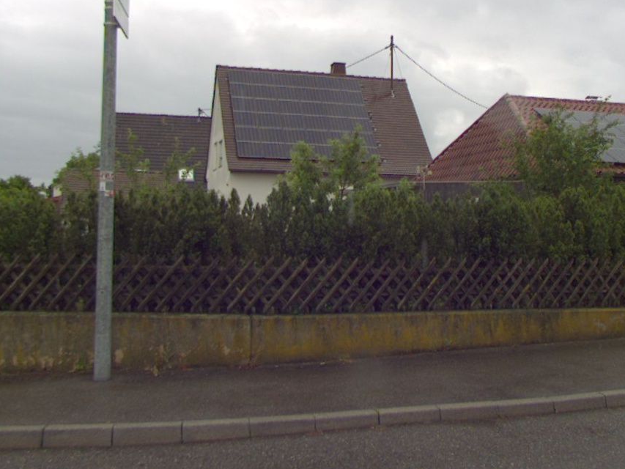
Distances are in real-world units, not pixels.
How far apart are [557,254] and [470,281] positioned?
112 centimetres

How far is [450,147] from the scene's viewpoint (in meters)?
23.6

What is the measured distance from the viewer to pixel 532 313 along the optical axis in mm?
8470

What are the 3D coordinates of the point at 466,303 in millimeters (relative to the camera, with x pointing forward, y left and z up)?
(8447, -1773, -761)

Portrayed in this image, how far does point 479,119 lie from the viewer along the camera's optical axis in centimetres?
2270

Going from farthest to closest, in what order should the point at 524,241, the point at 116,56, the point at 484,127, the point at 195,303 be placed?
the point at 484,127, the point at 524,241, the point at 195,303, the point at 116,56

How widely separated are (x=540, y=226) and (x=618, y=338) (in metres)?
1.59

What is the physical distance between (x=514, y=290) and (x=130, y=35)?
5061 mm

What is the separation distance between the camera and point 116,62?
692 cm

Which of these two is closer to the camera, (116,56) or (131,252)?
(116,56)

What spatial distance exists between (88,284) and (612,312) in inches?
239

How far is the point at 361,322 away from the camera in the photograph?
7.77 metres

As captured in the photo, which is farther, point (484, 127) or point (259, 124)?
point (259, 124)

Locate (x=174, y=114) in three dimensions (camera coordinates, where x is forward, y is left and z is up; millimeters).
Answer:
(53393, 10182, 8540)

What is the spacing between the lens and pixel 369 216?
789cm

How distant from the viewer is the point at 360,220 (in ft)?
26.1

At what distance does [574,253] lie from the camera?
905 centimetres

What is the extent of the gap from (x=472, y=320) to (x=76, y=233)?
442 cm

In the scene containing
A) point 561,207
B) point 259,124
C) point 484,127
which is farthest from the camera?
point 259,124

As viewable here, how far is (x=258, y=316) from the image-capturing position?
7.44 m

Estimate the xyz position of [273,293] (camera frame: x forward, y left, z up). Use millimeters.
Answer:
(7601, 403, -588)

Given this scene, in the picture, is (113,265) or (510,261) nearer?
(113,265)

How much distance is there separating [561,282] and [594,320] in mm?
574
